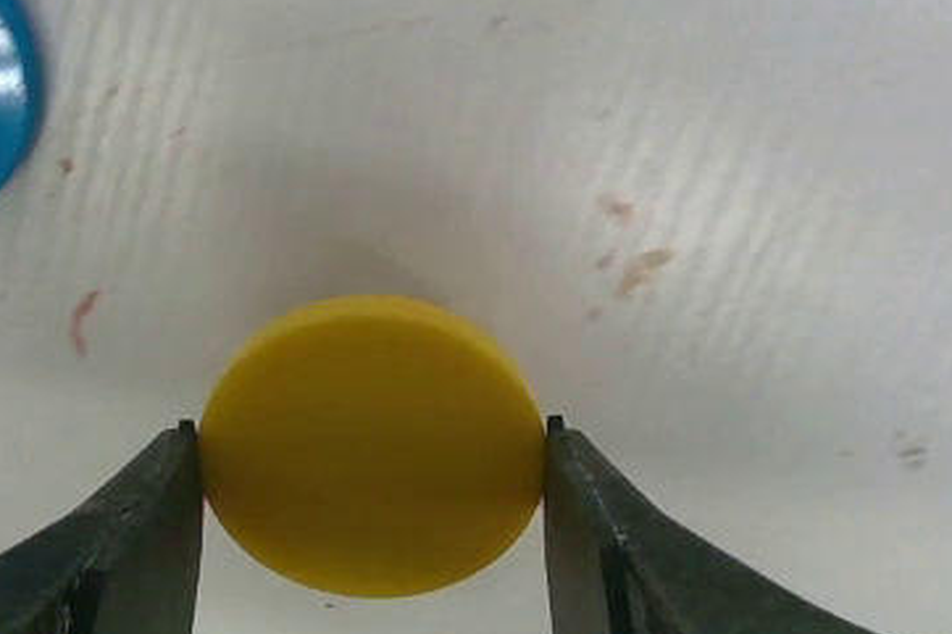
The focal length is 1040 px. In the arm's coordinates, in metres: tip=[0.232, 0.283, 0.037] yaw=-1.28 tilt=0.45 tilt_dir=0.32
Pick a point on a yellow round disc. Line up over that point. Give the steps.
Yellow round disc: pixel (374, 443)
Spot straight below the gripper: (377, 457)
Gap right in the image ≈ 0.000 m
Gap up in the image ≈ 0.003 m
Image right, in the arm's axes = (cos(yaw), sin(yaw)) = (cos(-1.28), sin(-1.28)) = (0.287, -0.958)
Image up, in the arm's axes = (-sin(yaw), cos(yaw)) = (0.958, 0.287)
Move = gap right × image right + gap up × image up = 0.000 × (0.287, -0.958) + 0.003 × (0.958, 0.287) = (0.003, 0.001) m
New position = tip + move = (0.232, 0.283) + (0.003, 0.001) = (0.235, 0.284) m
Length of the move = √(0.003² + 0.001²) = 0.003 m
Lined up before moving (within 0.02 m)? 0.003 < 0.02, so yes
